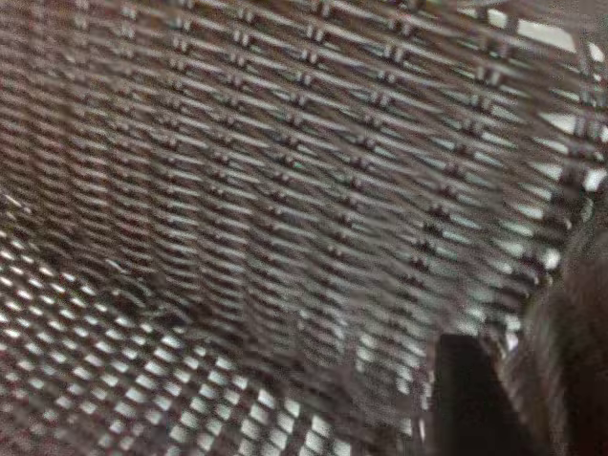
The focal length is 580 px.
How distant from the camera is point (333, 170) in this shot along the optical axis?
0.195 meters

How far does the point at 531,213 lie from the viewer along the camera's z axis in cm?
17.3

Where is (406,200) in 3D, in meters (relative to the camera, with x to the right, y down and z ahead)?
(0.033, -0.009, 0.189)

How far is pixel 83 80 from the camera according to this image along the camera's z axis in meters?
0.221

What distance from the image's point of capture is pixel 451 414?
3.84 inches

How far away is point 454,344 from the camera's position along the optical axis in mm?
118

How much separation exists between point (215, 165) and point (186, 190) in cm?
1.8

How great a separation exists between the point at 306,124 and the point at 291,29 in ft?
0.099

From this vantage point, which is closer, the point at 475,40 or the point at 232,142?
the point at 475,40

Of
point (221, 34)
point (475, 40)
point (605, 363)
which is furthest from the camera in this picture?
point (221, 34)

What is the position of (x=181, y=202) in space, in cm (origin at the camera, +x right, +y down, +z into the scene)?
(-4.8, -1.0, 22.7)

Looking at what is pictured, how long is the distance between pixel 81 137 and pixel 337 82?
4.41 inches

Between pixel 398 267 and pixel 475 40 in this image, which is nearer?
pixel 475 40

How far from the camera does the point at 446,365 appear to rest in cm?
11.3

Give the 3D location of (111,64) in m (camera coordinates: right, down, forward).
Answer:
(-0.070, -0.059, 0.213)

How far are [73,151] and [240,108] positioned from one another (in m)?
0.082

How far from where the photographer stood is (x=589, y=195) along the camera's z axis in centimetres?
16.5

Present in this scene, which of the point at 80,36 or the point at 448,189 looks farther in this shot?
the point at 80,36

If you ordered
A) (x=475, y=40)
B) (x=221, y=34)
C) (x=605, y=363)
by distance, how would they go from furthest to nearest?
(x=221, y=34)
(x=475, y=40)
(x=605, y=363)

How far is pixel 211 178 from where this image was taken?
0.713 ft

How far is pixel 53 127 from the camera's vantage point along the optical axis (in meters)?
0.237

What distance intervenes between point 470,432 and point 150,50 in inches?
6.59
